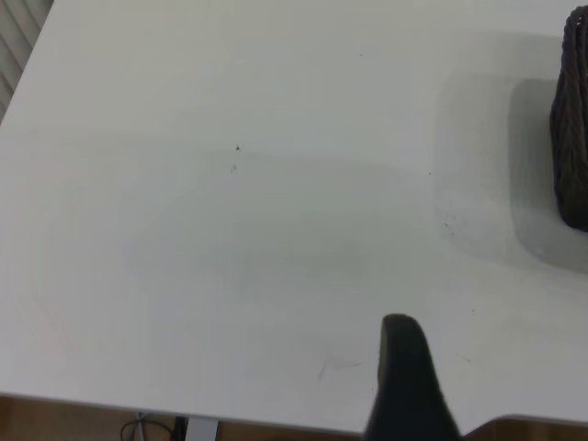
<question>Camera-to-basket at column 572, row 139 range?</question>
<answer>406 mm.</answer>
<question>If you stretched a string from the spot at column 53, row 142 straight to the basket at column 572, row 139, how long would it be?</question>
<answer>411 mm.</answer>
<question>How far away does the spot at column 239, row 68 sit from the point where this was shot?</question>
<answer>538 mm.</answer>
